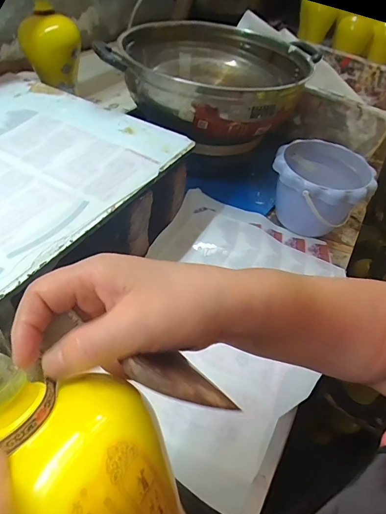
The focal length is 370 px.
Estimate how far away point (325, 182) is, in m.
0.61
